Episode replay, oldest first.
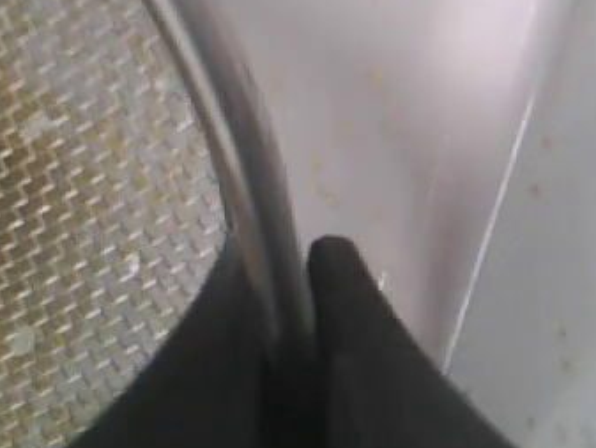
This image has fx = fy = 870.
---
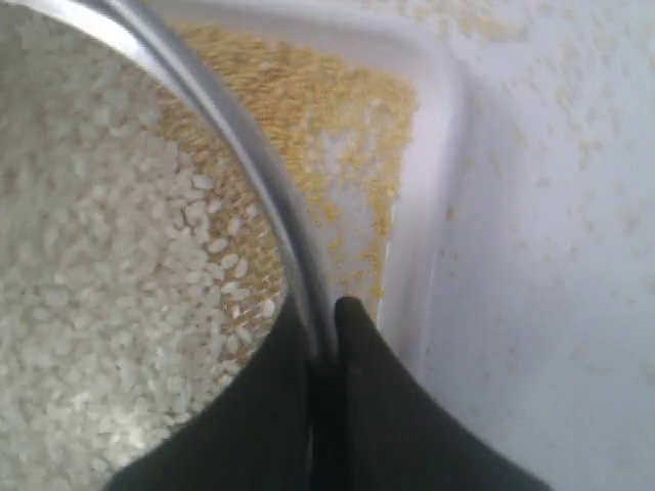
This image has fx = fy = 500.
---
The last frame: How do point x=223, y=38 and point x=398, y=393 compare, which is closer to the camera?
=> point x=398, y=393
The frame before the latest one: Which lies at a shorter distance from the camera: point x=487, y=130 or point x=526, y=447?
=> point x=487, y=130
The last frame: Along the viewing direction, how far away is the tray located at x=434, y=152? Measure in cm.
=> 17.8 centimetres
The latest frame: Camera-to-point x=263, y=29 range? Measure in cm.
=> 18.0 centimetres
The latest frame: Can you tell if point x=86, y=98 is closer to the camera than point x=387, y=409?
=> no
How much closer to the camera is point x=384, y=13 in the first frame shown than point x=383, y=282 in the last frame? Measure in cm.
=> 4.2 centimetres
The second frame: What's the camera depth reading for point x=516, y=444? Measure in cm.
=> 18.9 centimetres
